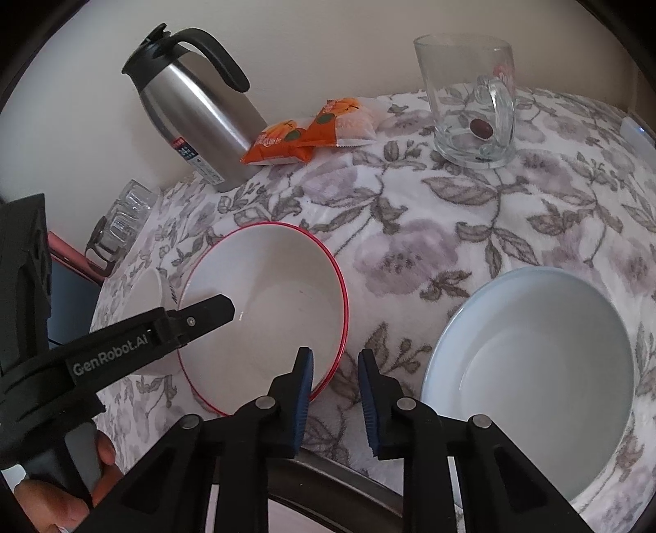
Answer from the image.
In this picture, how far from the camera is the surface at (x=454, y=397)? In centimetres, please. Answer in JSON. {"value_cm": 10.2}
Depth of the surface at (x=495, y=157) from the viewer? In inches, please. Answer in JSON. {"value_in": 6.5}
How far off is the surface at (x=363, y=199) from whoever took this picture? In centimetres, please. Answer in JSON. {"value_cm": 21.2}
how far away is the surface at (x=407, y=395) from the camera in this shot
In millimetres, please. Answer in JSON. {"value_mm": 138}
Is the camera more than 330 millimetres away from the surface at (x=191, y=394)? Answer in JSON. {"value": false}
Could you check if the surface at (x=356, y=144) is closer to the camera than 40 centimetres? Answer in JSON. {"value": true}
